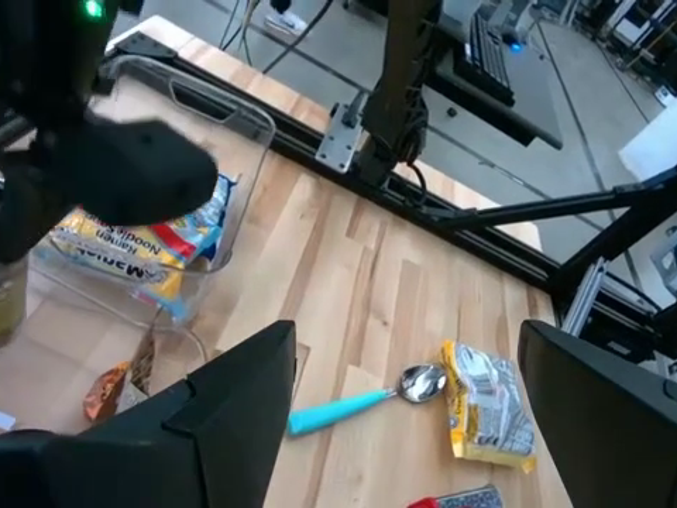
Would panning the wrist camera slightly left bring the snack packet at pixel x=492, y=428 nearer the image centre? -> no
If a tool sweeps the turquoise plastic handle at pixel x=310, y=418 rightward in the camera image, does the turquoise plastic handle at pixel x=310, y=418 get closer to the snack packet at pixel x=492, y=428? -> yes
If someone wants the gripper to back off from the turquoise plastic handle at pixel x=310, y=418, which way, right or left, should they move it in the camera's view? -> right
